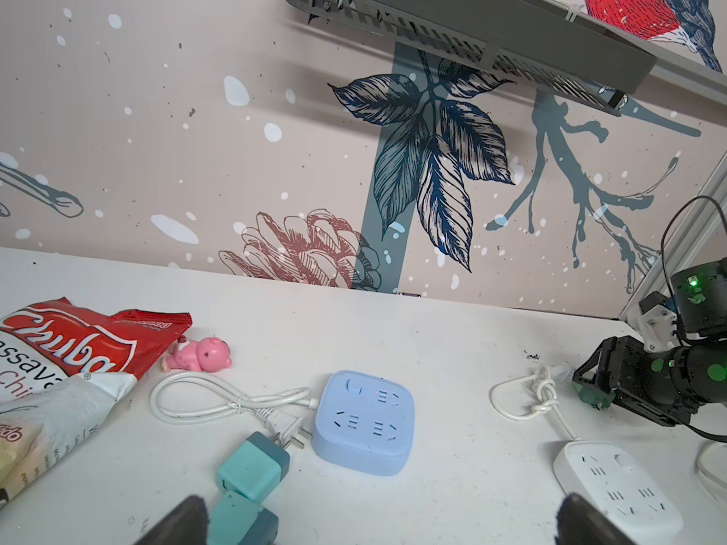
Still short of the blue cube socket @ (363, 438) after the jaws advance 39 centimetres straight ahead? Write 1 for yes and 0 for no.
0
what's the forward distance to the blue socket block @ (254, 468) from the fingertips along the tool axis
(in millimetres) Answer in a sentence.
Looking down the gripper's axis, the fingertips are behind the blue socket block @ (254, 468) by 144 millimetres.
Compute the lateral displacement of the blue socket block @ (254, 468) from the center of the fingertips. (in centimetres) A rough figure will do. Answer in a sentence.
The left/right displacement of the blue socket block @ (254, 468) relative to the tool tip is 10 centimetres to the left.
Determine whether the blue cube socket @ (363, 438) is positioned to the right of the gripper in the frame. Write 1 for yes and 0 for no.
0
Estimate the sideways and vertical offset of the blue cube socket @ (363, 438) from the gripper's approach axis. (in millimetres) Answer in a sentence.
The sideways and vertical offset from the gripper's axis to the blue cube socket @ (363, 438) is 13 millimetres to the left and 163 millimetres down.
